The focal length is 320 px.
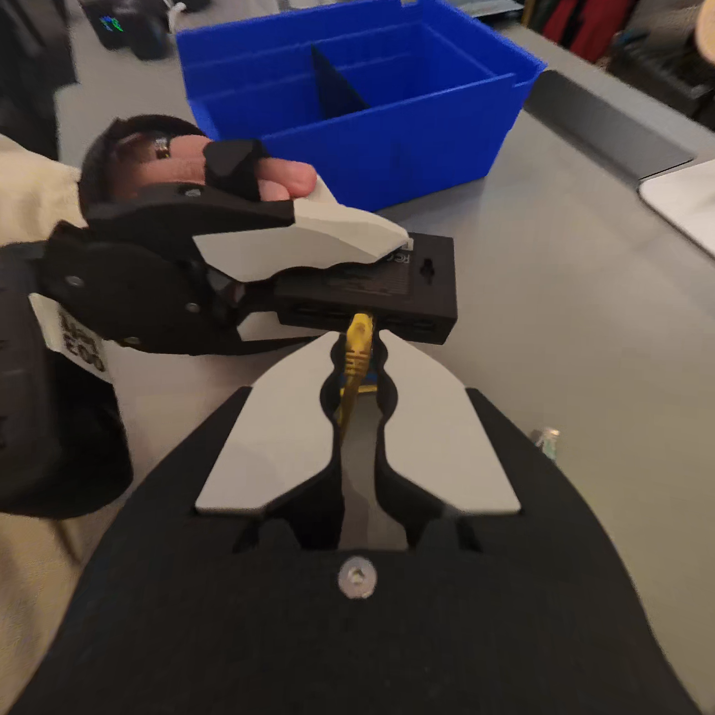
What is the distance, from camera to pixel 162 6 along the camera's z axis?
599 mm

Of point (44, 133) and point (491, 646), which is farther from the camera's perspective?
point (44, 133)

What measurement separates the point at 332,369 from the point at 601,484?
8.64 inches

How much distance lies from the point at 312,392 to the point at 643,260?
37.4 centimetres

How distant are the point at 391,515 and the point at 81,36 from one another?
94.3 centimetres

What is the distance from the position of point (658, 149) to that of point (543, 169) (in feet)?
0.515

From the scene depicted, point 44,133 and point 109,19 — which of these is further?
point 44,133

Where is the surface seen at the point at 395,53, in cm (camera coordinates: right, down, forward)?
(4.8, -37.6, 39.1)

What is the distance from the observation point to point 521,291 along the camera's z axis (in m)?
0.287

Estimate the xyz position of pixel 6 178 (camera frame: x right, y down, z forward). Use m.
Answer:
(-0.236, -0.121, 0.217)

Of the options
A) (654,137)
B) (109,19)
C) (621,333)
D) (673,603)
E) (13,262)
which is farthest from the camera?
(109,19)

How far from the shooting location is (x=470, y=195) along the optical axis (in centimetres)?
35.0

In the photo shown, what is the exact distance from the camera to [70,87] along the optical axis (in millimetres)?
466

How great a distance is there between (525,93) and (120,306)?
367 millimetres

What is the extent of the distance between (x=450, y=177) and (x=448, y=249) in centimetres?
23.8

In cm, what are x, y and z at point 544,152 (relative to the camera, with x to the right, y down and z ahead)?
(23.0, -25.0, 38.4)

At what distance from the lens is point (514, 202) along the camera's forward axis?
344mm

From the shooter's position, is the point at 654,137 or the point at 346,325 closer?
the point at 346,325

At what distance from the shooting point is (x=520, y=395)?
0.789 feet

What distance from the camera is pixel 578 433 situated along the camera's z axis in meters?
0.226

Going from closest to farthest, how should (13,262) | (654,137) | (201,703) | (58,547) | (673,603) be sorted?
(201,703)
(13,262)
(673,603)
(58,547)
(654,137)

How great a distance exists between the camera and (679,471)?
0.699 ft

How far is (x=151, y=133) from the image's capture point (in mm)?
160
